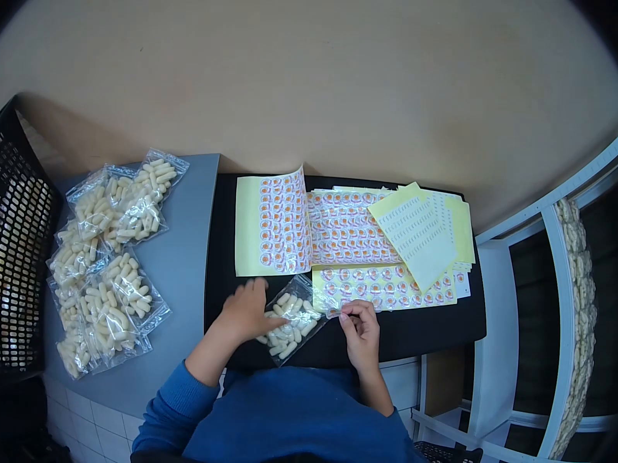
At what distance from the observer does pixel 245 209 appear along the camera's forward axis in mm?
455

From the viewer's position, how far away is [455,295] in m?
0.447

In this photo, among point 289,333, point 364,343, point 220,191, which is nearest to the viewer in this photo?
point 364,343

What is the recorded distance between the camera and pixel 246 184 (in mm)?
478

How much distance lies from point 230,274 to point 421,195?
44.9 centimetres

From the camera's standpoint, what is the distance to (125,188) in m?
0.353

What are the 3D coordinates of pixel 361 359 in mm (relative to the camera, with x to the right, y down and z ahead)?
(80, 187, 309)

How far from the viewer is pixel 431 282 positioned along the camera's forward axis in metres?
0.449

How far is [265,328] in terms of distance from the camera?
29.9cm

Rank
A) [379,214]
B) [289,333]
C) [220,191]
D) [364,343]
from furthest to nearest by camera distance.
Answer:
[379,214] > [220,191] > [289,333] > [364,343]

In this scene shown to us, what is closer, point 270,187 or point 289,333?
point 289,333

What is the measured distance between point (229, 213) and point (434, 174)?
1.721 feet

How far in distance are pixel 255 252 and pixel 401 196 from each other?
13.09 inches

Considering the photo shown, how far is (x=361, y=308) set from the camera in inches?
13.79

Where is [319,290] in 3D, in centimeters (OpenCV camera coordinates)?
(1.9, 10.6, 41.7)

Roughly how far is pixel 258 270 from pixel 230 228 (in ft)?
0.315

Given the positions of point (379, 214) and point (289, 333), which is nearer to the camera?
point (289, 333)

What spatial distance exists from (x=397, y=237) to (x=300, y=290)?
0.727 ft

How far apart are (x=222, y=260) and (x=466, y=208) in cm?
60.0

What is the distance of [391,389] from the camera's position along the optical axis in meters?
1.116

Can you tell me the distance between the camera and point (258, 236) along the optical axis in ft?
1.443

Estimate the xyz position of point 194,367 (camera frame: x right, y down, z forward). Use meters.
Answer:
(-0.140, 0.167, 0.234)
